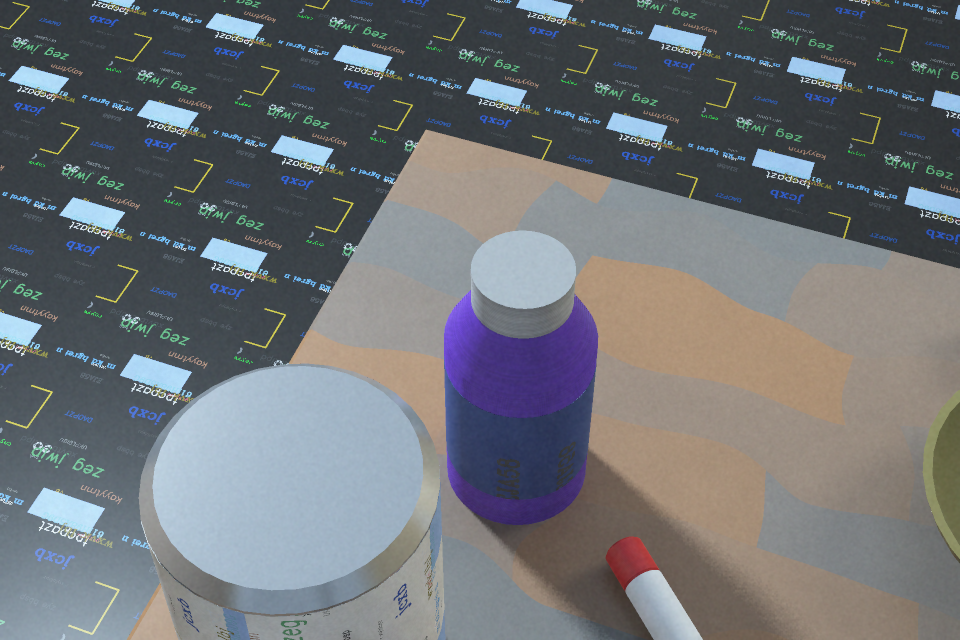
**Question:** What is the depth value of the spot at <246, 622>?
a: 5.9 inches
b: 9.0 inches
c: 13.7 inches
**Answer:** c

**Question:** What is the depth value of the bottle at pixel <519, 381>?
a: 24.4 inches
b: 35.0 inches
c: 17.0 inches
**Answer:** c

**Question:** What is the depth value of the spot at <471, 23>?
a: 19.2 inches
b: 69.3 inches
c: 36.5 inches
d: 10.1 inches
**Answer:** b

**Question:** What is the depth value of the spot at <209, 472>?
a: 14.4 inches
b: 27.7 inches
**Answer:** a

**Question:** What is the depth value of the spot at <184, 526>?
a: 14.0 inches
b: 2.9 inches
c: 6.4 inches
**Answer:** a

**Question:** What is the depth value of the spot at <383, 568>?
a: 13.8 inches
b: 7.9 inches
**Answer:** a

